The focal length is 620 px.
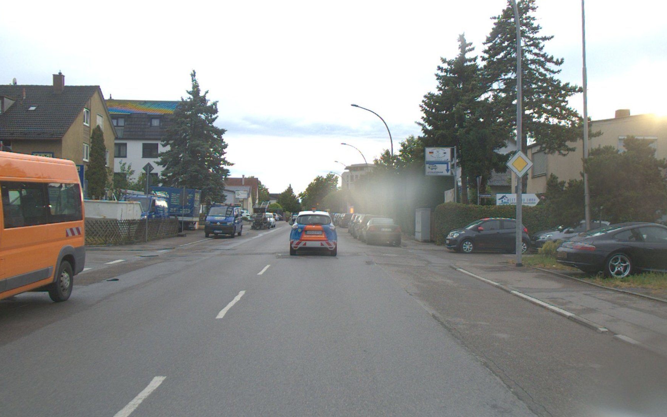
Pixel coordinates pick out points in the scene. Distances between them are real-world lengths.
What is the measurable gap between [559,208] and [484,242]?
726cm

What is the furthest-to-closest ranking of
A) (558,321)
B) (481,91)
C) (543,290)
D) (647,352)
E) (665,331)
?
(481,91) > (543,290) > (558,321) > (665,331) > (647,352)

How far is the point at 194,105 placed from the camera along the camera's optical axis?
5111cm

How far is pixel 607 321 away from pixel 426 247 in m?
19.9

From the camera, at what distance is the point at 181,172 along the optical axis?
1951 inches

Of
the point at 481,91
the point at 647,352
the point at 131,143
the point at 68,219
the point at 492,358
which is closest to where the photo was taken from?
the point at 492,358

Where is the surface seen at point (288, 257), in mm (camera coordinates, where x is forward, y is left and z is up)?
(20990, 1547, -1605)

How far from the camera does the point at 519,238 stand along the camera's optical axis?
2604cm

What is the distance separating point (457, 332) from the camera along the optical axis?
812 cm

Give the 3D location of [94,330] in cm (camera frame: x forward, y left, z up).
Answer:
(820, 318, -154)

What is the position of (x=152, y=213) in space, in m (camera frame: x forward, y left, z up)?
(35.12, 10.27, -0.25)

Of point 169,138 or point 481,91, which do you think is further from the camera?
point 169,138

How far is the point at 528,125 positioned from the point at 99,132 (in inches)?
1232

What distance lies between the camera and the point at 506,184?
2367 inches

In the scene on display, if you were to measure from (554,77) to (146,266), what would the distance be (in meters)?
22.6

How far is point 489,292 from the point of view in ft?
41.2

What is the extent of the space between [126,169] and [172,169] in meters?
13.7

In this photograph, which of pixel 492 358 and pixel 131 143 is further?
pixel 131 143

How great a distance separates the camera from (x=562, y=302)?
10910 mm

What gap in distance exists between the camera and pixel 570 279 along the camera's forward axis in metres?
14.5

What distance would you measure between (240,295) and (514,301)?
16.6 feet

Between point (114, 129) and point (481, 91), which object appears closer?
point (481, 91)

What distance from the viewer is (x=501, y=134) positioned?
30316mm
